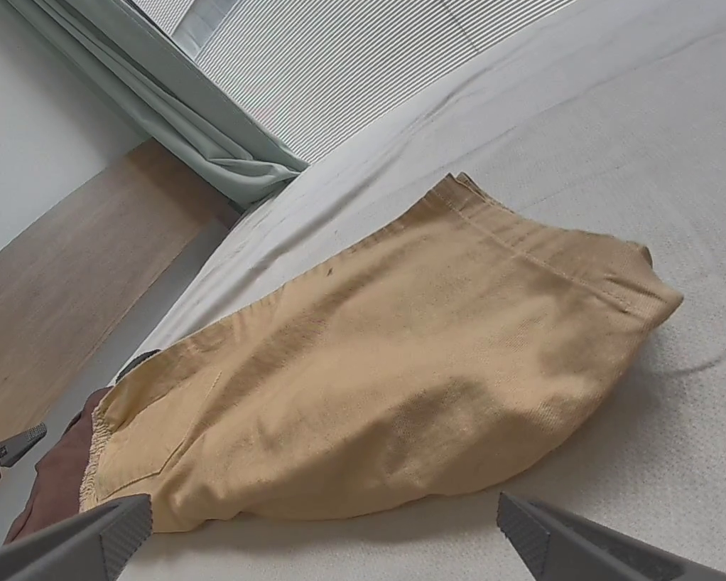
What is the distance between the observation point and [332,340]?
244 millimetres

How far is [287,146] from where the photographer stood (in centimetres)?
121.9

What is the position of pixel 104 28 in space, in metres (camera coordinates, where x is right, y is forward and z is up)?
(-0.815, 0.882, 0.882)

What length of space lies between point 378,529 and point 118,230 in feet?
3.921

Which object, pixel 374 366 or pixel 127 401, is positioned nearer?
pixel 374 366

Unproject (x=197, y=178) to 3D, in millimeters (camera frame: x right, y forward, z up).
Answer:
(-622, 1287, 436)

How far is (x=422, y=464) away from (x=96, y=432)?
1.335 ft

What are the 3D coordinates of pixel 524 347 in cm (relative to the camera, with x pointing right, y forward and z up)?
(5.9, 12.9, -2.0)

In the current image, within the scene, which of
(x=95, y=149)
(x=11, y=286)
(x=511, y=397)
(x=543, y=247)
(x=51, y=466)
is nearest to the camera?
(x=511, y=397)

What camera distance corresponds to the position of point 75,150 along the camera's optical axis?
976 millimetres

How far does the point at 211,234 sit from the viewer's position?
4.156ft

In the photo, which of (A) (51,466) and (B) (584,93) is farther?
(A) (51,466)

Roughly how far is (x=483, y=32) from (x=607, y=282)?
1058 millimetres

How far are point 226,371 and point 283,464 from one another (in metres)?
0.140

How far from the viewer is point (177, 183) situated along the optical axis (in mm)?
1214

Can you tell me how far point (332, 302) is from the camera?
0.919ft

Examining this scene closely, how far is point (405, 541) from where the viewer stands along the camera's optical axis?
0.407ft

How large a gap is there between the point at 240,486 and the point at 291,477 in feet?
0.123

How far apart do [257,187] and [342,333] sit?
1.096 metres

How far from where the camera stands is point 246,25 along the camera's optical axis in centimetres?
99.3

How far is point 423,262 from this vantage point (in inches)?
9.97

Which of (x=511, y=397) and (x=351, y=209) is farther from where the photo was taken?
(x=351, y=209)

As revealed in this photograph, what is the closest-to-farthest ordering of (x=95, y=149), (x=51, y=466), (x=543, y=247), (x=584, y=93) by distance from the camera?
(x=543, y=247) < (x=584, y=93) < (x=51, y=466) < (x=95, y=149)
